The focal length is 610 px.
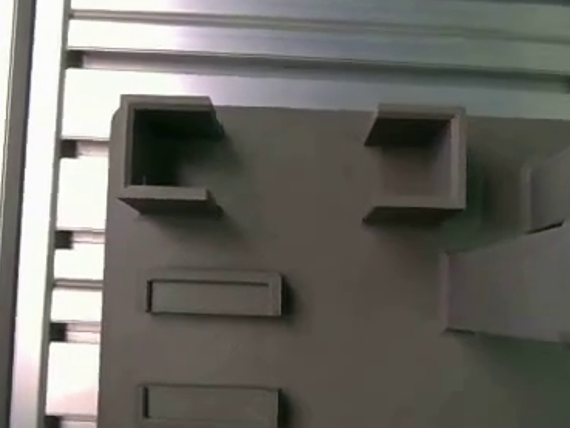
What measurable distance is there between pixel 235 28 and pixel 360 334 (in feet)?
0.47

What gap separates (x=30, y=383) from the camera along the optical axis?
10.01 inches

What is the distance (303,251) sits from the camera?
255 mm

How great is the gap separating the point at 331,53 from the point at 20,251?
159 mm

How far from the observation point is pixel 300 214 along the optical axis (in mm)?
257

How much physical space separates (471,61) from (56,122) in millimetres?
183

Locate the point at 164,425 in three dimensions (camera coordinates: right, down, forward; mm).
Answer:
(-48, 84, 236)

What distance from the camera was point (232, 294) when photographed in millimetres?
243

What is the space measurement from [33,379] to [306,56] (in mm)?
182

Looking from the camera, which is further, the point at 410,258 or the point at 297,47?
the point at 297,47

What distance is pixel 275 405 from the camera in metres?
0.24

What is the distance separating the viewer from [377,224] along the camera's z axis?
0.26 m

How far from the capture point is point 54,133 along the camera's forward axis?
0.884 feet

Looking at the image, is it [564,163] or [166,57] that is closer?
[564,163]

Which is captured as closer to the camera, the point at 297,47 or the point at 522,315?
the point at 522,315

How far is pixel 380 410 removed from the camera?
0.812ft

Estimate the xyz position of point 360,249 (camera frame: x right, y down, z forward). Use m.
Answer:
(0.032, 0.015, 0.256)

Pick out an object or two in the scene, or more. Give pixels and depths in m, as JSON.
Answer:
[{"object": "edge rail", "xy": [8, 281], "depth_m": 0.262}]
